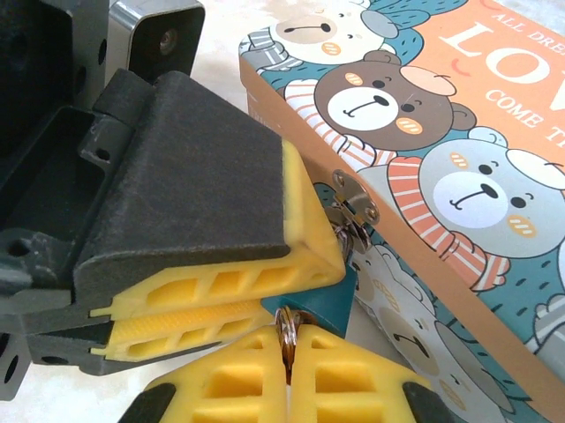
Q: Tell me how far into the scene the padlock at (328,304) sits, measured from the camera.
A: approximately 9.2 cm
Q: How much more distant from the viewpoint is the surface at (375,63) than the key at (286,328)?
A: approximately 5.2 cm
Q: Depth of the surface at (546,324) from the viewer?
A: approximately 8.3 cm
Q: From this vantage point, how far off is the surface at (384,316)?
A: approximately 14.1 cm
